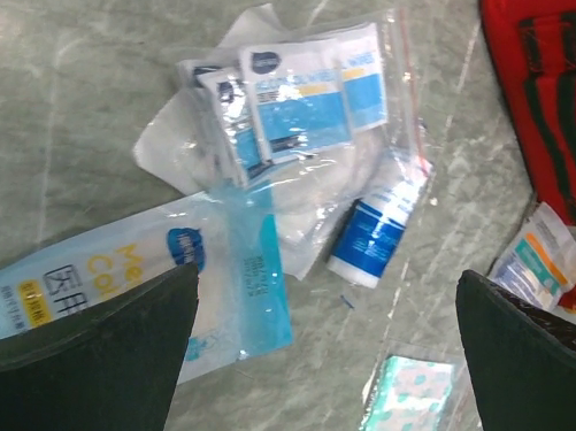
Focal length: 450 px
the blue-and-white bottle @ (375, 237) less than 25 centimetres from the end effector fingertips yes
Do you need to move left to be aligned with the blue-printed pouch @ (116, 277)? yes
How far does the arm still need to advance before the fingertips are even with the blue-printed pouch @ (116, 277)? Reply in plain English. Counting only the direction the gripper points, the blue-printed pouch @ (116, 277) is ahead of the jaw tips by 1.2 centimetres.
